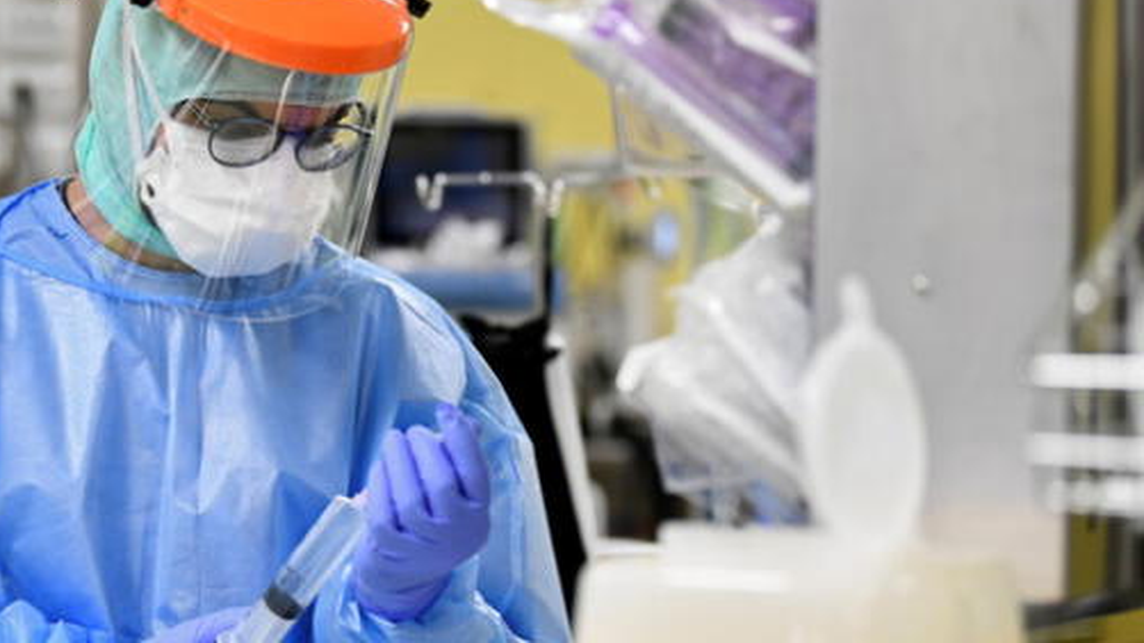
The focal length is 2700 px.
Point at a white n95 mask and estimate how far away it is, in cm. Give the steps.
Pixel: (231, 204)
Opposite edges: (137, 178), (317, 229)
Size in the image = √((317 − 137)² + (229 − 178)²) = 187 px
Real size ≈ 14.1 cm
Distance = focal length × real size ÷ size in the image = 2700 × 14.1 ÷ 187 = 203.6 cm
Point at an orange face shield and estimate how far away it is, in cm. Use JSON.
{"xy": [272, 14], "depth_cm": 196.4}
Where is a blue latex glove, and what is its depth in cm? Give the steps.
Pixel: (422, 516)
Opposite edges: (383, 616), (459, 411)
Size in the image = √((459 − 383)² + (616 − 411)²) = 219 px
Real size ≈ 15.3 cm
Distance = focal length × real size ÷ size in the image = 2700 × 15.3 ÷ 219 = 188.6 cm
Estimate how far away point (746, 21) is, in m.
1.72
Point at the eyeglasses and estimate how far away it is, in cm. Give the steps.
Pixel: (270, 135)
Opposite edges: (172, 115), (368, 142)
Size in the image = √((368 − 172)² + (142 − 115)²) = 198 px
Real size ≈ 14.9 cm
Distance = focal length × real size ÷ size in the image = 2700 × 14.9 ÷ 198 = 203.2 cm
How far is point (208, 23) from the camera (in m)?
1.96
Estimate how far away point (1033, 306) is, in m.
1.60
